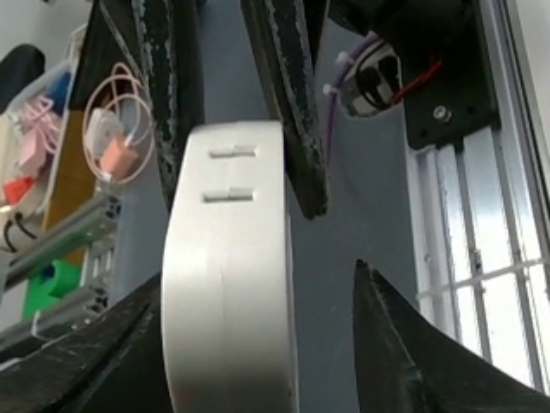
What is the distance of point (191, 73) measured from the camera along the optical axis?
0.420 ft

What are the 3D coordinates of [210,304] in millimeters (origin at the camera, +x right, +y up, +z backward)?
(-9, -13, -93)

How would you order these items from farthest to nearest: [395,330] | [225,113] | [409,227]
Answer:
[225,113] → [409,227] → [395,330]

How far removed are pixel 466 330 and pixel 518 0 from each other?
0.24 m

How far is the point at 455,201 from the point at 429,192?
0.078ft

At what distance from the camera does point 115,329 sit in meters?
0.10

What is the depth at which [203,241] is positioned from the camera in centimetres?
9.8

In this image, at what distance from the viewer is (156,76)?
0.13 m

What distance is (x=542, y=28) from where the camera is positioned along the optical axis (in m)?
0.46

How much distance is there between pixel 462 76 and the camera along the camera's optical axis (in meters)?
0.48

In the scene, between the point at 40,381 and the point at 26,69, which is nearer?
the point at 40,381

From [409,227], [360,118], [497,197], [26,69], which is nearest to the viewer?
[497,197]

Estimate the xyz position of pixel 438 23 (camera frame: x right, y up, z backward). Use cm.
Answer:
(11.7, 13.2, -48.3)

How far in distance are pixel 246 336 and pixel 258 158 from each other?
0.108 feet

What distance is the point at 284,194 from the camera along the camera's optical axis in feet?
0.35

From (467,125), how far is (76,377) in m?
0.42

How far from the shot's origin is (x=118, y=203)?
2.706 ft

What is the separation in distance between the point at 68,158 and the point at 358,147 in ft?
2.41

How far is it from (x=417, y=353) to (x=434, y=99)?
0.43 meters

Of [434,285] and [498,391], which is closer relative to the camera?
[498,391]

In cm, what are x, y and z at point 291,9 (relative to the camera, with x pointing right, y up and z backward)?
(0.3, 3.6, -12.3)

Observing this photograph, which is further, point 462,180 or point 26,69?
point 26,69

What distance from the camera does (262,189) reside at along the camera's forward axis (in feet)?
0.35
